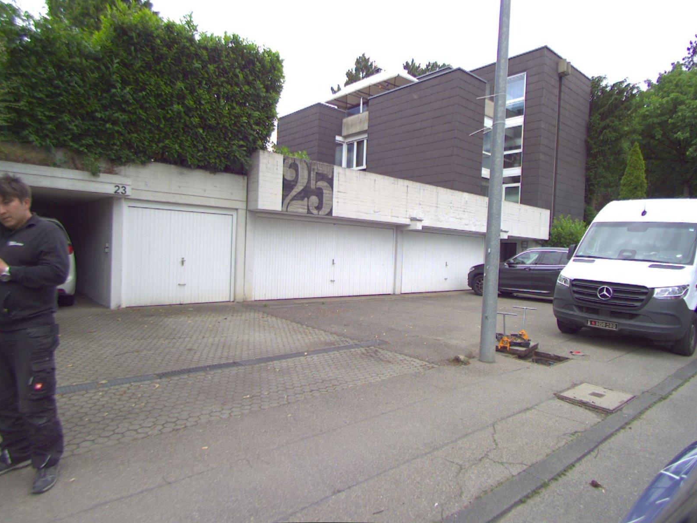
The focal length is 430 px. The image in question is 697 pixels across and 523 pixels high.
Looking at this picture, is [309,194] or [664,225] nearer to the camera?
[664,225]

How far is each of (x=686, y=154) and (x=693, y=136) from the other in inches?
69.9

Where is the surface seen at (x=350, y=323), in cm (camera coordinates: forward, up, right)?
(823, -112, 3)

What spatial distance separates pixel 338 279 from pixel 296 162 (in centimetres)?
353

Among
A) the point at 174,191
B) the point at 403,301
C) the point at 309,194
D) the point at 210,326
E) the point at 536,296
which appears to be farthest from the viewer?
the point at 536,296

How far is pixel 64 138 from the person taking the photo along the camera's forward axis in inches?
300

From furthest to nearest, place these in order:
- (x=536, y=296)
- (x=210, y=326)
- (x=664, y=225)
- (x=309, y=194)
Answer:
(x=536, y=296), (x=309, y=194), (x=664, y=225), (x=210, y=326)

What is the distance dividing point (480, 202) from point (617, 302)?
31.1 ft

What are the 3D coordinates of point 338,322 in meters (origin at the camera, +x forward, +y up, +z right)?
(8.10, -1.10, -0.20)

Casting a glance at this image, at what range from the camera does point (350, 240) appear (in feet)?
41.6

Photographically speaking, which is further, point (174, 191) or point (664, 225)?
point (174, 191)

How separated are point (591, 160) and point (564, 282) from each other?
63.3 feet

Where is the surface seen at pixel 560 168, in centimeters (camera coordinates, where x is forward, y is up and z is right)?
(2155, 433, 1029)

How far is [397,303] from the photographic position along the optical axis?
36.9ft

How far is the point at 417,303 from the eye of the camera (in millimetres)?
11303

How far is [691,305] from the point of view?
6722 millimetres

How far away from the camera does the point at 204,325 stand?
7206mm

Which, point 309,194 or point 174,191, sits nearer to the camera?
point 174,191

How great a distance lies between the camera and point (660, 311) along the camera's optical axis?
669cm

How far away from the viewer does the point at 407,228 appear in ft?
47.1

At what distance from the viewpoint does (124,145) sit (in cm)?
840

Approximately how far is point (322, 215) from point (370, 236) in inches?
78.2

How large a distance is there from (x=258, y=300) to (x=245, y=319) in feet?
8.20
